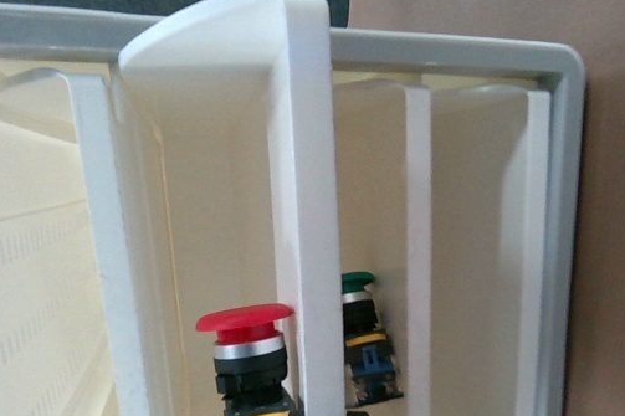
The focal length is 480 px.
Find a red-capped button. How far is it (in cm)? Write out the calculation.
Location: (245, 324)
Edge pixels: (242, 307), (248, 342)
Size in pixels = √((248 − 242)² + (342 − 307)²) = 36 px
Physical size ≈ 1.2 cm
Depth = focal length × physical size ÷ size in pixels = 480 × 1.2 ÷ 36 = 16.0 cm
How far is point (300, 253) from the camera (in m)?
0.137
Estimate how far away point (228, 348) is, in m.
0.159
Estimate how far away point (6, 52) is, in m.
0.160
